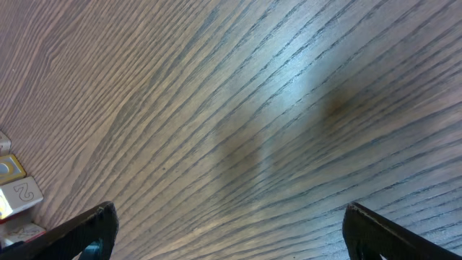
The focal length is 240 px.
**Question:** How far is it from the fingertips to the block at pixel (22, 195), in centimetres?
**Answer:** 27.4 centimetres

